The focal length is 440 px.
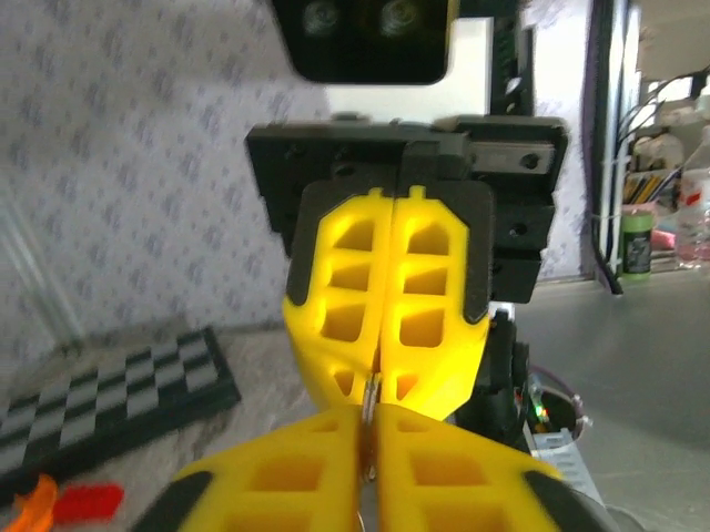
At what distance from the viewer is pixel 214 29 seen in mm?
638

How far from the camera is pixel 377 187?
0.12 meters

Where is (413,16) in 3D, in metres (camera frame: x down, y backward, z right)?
(-0.057, -0.099, 0.012)

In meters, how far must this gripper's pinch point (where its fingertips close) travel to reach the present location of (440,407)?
0.02

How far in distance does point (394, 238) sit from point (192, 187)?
711 mm

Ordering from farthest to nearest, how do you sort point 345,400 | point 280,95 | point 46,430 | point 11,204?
1. point 11,204
2. point 280,95
3. point 46,430
4. point 345,400

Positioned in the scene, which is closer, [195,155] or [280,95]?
[280,95]

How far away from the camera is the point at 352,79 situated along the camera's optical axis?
11.6 cm

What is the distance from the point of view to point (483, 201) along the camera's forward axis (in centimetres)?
11.5

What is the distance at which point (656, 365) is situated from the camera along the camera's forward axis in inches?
21.30

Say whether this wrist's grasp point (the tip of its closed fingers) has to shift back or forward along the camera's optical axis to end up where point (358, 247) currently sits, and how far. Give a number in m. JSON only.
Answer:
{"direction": "forward", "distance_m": 0.029}

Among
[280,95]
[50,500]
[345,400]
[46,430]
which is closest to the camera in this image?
[345,400]

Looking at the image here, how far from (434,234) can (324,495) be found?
74mm

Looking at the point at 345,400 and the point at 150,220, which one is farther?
the point at 150,220

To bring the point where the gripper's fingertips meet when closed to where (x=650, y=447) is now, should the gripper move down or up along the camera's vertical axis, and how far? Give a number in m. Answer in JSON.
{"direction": "down", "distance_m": 0.150}

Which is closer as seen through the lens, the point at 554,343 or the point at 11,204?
the point at 554,343

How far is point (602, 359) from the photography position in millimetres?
565

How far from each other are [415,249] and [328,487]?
0.07m

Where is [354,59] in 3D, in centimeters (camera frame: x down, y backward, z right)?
(-5.3, -11.1, -0.2)

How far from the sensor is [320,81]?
0.385 feet

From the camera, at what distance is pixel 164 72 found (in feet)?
2.19

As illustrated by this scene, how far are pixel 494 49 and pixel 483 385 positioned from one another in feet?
1.01

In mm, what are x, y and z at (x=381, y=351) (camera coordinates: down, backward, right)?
(20, -104, 5)

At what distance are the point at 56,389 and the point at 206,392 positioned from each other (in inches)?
9.87

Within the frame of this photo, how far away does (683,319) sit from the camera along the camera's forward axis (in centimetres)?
60.9

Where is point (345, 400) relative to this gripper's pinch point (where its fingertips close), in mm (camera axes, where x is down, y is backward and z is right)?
(-5, -6, -5)

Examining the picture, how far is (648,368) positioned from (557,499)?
0.59 m
